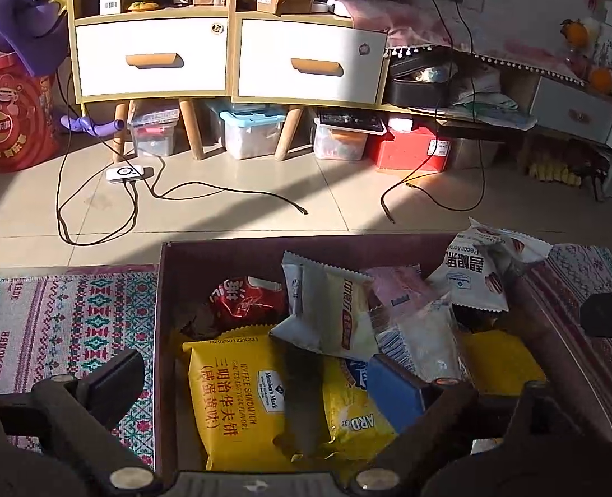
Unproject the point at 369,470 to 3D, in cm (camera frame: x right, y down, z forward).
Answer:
(1.2, 3.8, 6.4)

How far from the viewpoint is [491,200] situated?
1147 millimetres

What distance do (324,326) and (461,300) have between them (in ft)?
0.33

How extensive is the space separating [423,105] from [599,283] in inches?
31.59

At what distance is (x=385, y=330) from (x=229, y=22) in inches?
33.69

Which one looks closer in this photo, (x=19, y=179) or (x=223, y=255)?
(x=223, y=255)

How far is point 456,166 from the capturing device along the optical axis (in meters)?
1.25

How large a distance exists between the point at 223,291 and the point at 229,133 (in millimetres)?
921

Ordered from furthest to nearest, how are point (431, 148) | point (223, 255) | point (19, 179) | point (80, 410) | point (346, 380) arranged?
1. point (431, 148)
2. point (19, 179)
3. point (223, 255)
4. point (346, 380)
5. point (80, 410)

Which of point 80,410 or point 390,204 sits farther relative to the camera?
point 390,204

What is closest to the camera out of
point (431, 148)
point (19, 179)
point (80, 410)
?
point (80, 410)

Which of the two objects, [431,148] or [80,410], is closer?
[80,410]

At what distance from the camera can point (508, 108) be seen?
3.615 feet

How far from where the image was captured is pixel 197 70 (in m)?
0.90

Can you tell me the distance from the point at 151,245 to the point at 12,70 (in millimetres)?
609

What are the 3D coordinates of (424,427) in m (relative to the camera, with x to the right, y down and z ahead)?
(0.025, 0.036, 0.079)

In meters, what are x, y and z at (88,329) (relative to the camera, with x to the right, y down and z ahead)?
(-0.141, 0.053, 0.243)

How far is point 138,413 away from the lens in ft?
0.68

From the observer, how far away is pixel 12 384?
196 mm

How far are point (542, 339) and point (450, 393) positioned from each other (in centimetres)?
20.1

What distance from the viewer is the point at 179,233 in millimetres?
832

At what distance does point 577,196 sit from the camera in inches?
51.85

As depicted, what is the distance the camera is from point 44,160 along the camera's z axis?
0.98 m
